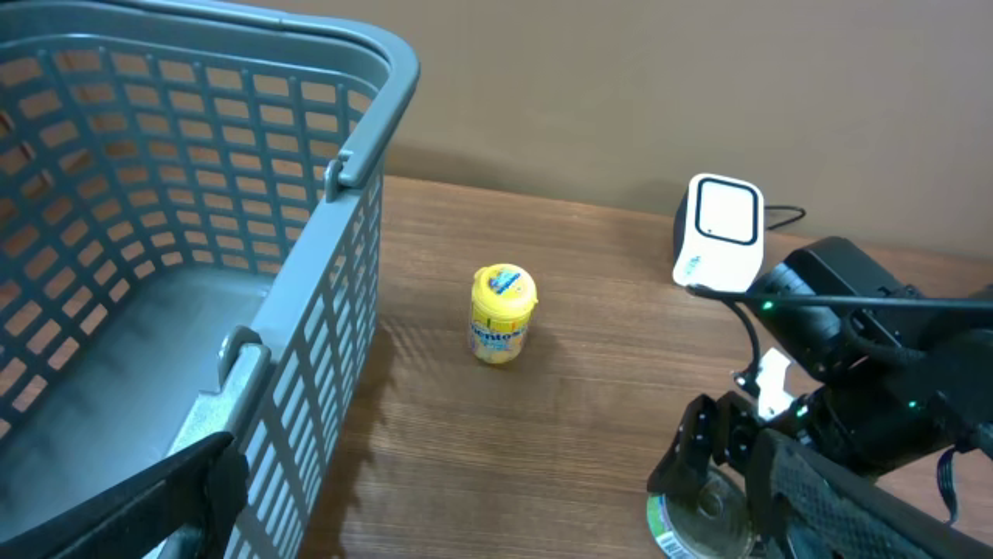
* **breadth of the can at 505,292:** 2.1 inches
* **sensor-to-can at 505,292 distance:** 17.1 inches
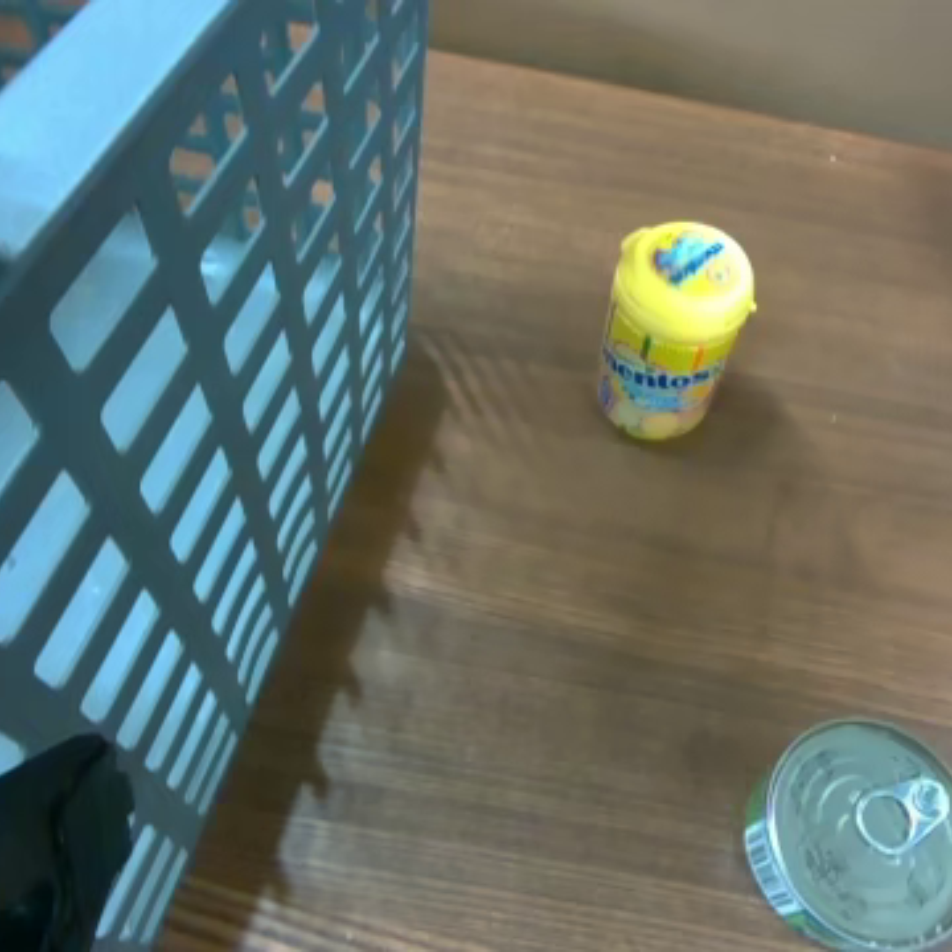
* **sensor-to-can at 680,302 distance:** 13.2 inches
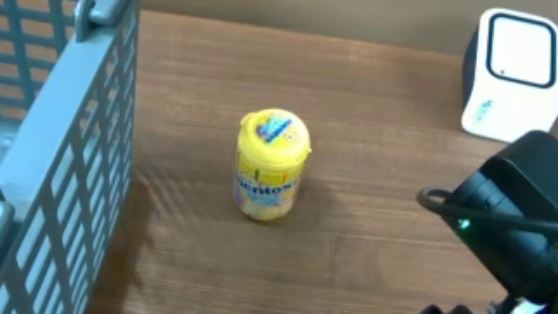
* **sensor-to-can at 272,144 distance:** 17.1 inches
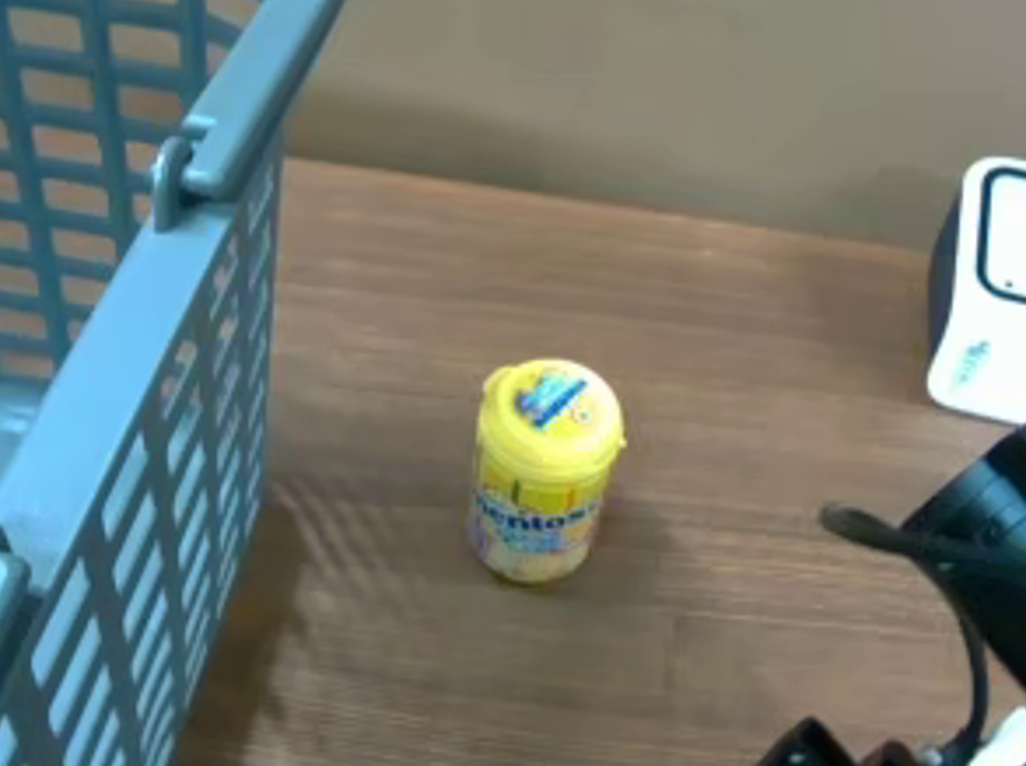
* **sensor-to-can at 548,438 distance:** 17.1 inches
